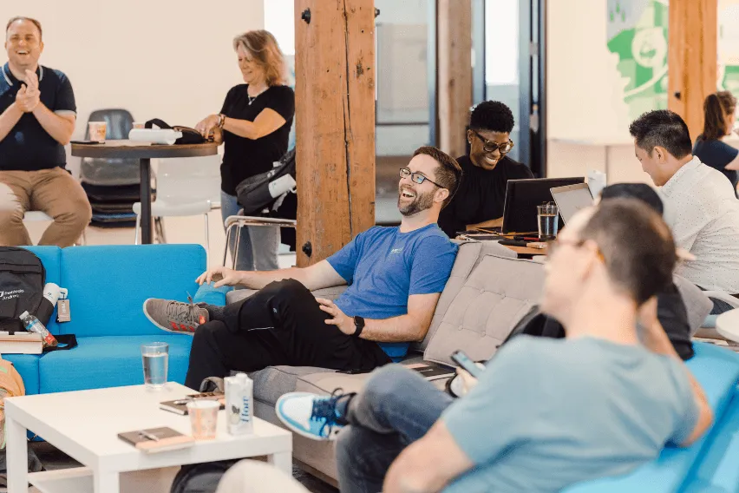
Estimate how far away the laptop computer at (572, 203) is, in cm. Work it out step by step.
Edges: (551, 188), (566, 223)
Actual span across the view ≈ 16.2 cm
Apparent span = sqrt((566 - 551)^2 + (223 - 188)^2) = 38 px
Focal length ≈ 1820 px
Depth = focal length * actual span / apparent span = 1820 * 16.2 / 38 = 775.9 cm
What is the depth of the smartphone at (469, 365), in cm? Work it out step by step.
Edges: (451, 353), (480, 373)
Actual span across the view ≈ 7.5 cm
Apparent span = sqrt((480 - 451)^2 + (373 - 353)^2) = 35 px
Depth = focal length * actual span / apparent span = 1820 * 7.5 / 35 = 390.0 cm
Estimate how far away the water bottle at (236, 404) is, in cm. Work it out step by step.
Edges: (238, 373), (239, 435)
Actual span across the view ≈ 16.4 cm
Apparent span = sqrt((239 - 238)^2 + (435 - 373)^2) = 62 px
Depth = focal length * actual span / apparent span = 1820 * 16.4 / 62 = 481.4 cm
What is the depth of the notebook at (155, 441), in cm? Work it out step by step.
Edges: (117, 434), (193, 442)
Actual span across the view ≈ 19.5 cm
Apparent span = sqrt((193 - 117)^2 + (442 - 434)^2) = 76 px
Depth = focal length * actual span / apparent span = 1820 * 19.5 / 76 = 467.0 cm
